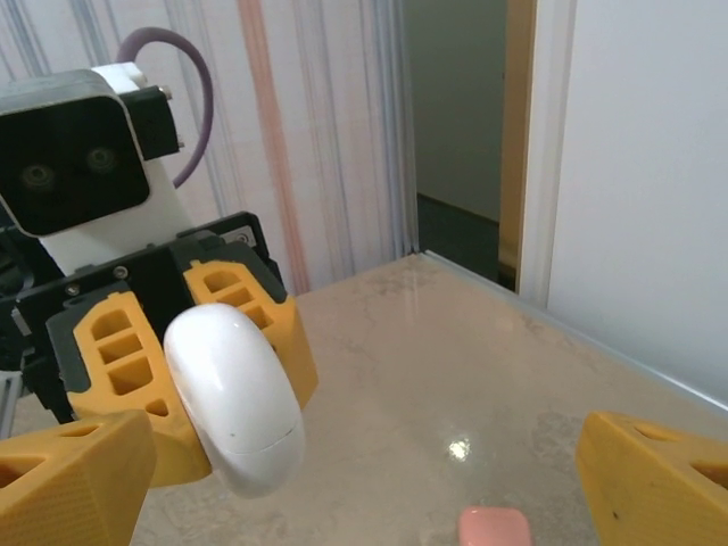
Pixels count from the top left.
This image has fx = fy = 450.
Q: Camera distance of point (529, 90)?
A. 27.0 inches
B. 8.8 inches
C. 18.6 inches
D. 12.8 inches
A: A
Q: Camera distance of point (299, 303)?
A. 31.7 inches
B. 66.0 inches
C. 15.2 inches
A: A
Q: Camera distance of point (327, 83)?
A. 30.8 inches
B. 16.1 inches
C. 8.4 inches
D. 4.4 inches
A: A
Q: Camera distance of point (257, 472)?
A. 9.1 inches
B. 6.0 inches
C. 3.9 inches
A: C
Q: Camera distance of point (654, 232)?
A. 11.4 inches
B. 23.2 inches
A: B
